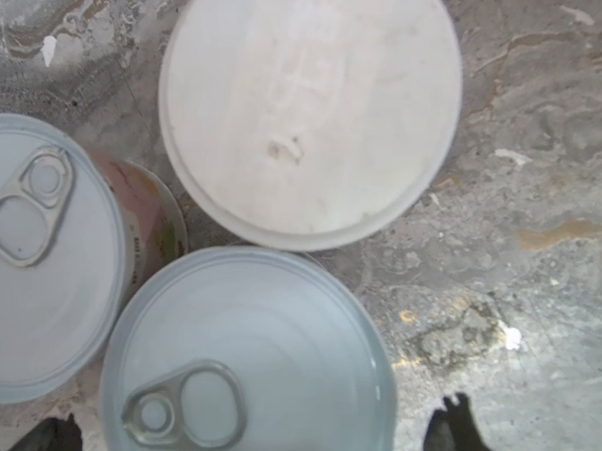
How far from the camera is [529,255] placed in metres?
0.157

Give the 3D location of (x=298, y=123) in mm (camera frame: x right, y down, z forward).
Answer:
(-1, -20, 79)

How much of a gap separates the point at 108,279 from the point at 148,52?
0.105m

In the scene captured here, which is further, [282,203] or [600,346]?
[600,346]

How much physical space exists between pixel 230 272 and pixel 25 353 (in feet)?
0.206

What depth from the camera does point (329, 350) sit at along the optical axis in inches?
3.65

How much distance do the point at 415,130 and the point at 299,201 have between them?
0.027m

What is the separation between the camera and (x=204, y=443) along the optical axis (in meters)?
0.092

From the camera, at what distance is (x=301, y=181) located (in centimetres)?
7.9

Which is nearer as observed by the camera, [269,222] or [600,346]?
[269,222]

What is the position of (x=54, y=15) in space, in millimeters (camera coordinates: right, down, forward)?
(-112, -89, 150)

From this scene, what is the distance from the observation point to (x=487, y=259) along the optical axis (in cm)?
15.6

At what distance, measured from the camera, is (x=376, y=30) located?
0.261 feet

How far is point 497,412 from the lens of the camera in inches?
6.12

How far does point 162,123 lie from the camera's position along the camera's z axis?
8.1 centimetres

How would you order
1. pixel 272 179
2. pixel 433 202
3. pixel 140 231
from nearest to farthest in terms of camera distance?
1. pixel 272 179
2. pixel 140 231
3. pixel 433 202

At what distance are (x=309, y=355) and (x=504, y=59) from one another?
135 mm

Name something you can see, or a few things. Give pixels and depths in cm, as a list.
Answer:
- white-lidded can (309, 82): 7.9 cm
